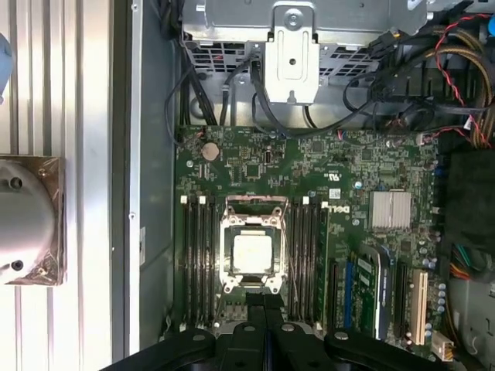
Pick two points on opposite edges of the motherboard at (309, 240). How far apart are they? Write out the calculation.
True size ≈ 31.3 cm
Edges: (176, 236), (436, 245)
Apparent size = √((436 − 176)² + (245 − 236)²) = 260 px
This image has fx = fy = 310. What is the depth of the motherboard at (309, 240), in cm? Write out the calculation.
Distance from the camera = focal length × true size ÷ apparent size = 310 × 31.3 ÷ 260 = 37.3 cm
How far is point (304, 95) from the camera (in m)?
0.274
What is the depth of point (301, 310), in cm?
36.6
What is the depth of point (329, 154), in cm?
36.0
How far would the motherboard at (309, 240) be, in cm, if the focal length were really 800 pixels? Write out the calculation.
Distance from the camera = focal length × true size ÷ apparent size = 800 × 31.3 ÷ 260 = 96.3 cm
